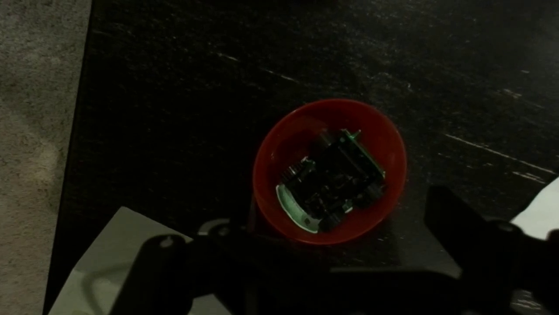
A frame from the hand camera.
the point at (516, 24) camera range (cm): 26.6
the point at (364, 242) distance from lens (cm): 32.1
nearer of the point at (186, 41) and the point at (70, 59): point at (186, 41)
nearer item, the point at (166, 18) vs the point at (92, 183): point at (166, 18)
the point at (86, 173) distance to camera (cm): 27.3
